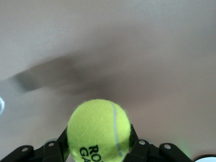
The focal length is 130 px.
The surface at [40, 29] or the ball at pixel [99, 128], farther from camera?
The surface at [40, 29].
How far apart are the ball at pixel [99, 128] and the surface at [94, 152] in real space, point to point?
0.7 inches.
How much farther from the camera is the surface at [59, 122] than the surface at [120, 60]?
6.1 inches.
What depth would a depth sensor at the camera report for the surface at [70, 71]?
16.7 inches.
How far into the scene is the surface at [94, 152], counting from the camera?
4.0 inches.
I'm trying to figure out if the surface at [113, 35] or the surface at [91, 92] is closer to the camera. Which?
The surface at [113, 35].
